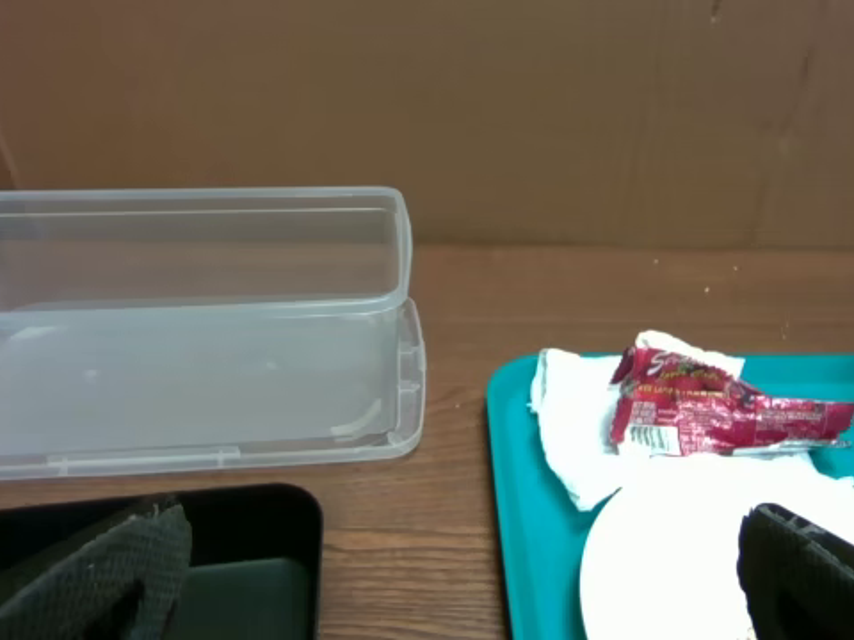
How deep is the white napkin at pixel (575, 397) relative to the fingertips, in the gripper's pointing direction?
Approx. 0.234 m.
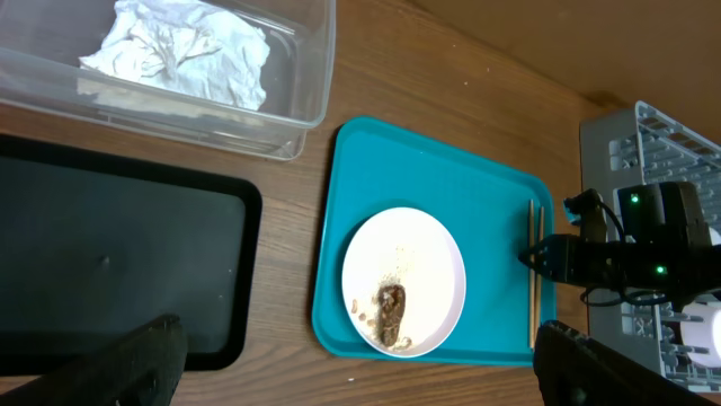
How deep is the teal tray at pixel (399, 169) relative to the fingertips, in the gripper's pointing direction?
Approx. 0.413 m.
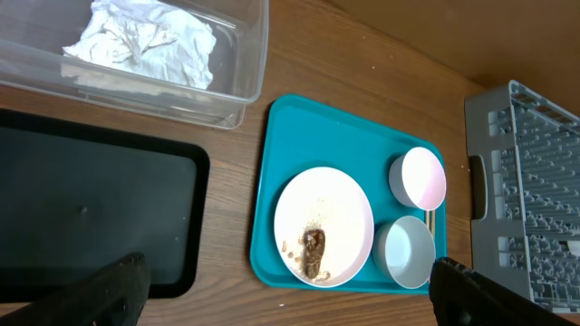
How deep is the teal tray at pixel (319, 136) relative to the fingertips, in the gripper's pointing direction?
Approx. 0.416 m.
